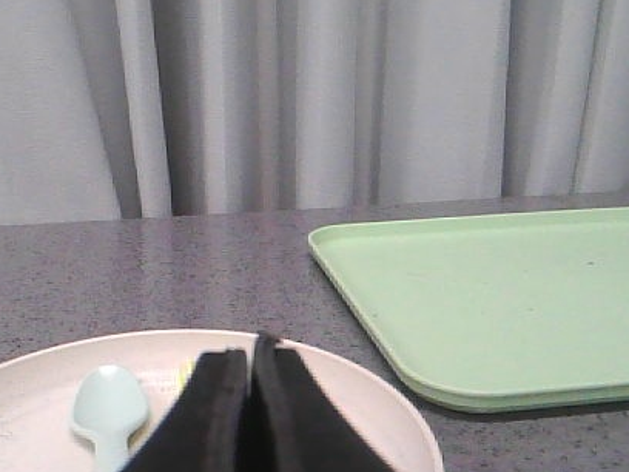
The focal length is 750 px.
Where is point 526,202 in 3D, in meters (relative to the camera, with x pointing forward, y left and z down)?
(0.709, -0.191, -0.030)

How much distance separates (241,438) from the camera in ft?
0.338

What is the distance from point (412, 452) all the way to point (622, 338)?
0.188m

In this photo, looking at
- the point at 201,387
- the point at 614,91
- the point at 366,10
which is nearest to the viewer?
the point at 201,387

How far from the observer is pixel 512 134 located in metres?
0.728

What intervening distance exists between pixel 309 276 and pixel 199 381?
40.7 centimetres

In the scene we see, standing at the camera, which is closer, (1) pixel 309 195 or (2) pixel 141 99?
(2) pixel 141 99

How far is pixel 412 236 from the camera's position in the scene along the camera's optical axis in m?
0.588

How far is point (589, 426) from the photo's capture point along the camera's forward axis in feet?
1.097

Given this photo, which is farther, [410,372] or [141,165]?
[141,165]

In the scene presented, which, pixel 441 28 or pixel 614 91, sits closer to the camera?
pixel 441 28

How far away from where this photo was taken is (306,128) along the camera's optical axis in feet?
2.176

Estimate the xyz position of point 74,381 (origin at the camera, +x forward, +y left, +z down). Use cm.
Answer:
(33.5, 10.8, 6.6)

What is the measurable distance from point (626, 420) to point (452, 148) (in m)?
0.395

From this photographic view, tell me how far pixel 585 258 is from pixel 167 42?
0.369 metres

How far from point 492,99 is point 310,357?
42.8 centimetres

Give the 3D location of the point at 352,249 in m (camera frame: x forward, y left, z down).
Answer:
(0.563, -0.028, 0.010)

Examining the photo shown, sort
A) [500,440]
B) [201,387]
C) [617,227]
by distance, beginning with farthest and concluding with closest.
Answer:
[617,227] > [500,440] > [201,387]

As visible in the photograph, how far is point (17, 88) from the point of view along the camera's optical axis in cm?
59.6

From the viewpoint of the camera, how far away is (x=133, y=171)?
0.656 m

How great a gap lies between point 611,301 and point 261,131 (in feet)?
1.091

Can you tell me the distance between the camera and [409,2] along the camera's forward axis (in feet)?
2.166

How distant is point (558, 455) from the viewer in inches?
12.33
